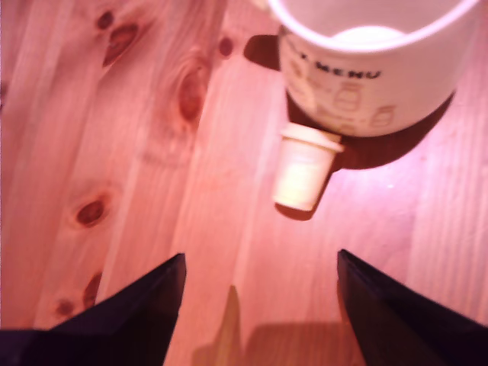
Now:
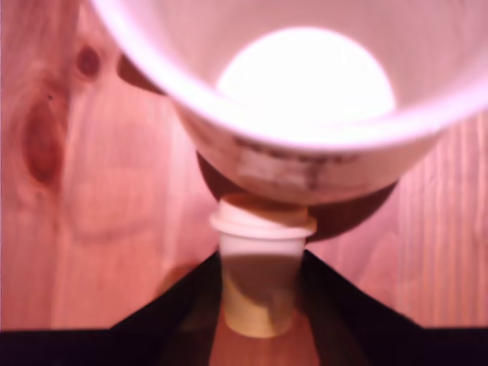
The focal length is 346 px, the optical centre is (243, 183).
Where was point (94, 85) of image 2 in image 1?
[227, 61]
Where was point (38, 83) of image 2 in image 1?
[193, 59]
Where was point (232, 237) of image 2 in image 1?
[304, 144]
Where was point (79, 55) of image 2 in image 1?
[221, 42]
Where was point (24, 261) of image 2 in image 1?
[169, 167]
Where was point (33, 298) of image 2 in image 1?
[172, 190]
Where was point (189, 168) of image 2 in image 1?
[281, 116]
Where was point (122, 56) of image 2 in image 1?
[248, 42]
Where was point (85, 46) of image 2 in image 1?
[225, 37]
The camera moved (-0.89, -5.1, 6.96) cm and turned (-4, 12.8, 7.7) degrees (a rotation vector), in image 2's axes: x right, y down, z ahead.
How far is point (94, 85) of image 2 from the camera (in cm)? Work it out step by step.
Same point in image 1: (227, 61)
Lens distortion: small
Without the rotation = (227, 61) rotated by (4, -12.8, -7.7) degrees = (127, 36)
Parallax in y = 36 - 85 = -49 px
Pixels from centre = 36 - 183 = -147 px
Depth = (focal length * move down - pixels from centre * move ahead) / parallax = (346 * (-5.1) - (-147) * 6.96) / (-49) = (-1764.6 - (-1023.12)) / (-49) = -741.48 / (-49) = 15.1 cm
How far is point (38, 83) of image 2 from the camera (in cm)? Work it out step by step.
Same point in image 1: (193, 59)
Lens distortion: small
Without the rotation = (193, 59) rotated by (4, -12.8, -7.7) degrees = (87, 36)
Parallax in x = 87 - 38 = 49 px
Pixels from centre = 87 - 243 = -156 px
Depth = (focal length * move right - pixels from centre * move ahead) / parallax = (346 * (-0.89) - (-156) * 6.96) / 49 = (-307.94 - (-1085.76)) / 49 = 777.82 / 49 = 15.9 cm
